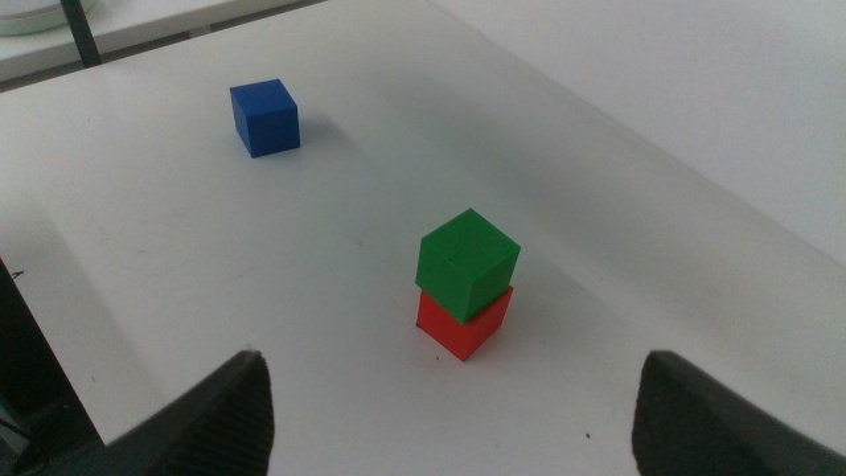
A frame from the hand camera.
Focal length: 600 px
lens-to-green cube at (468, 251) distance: 40 cm.
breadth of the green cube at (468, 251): 7 cm.
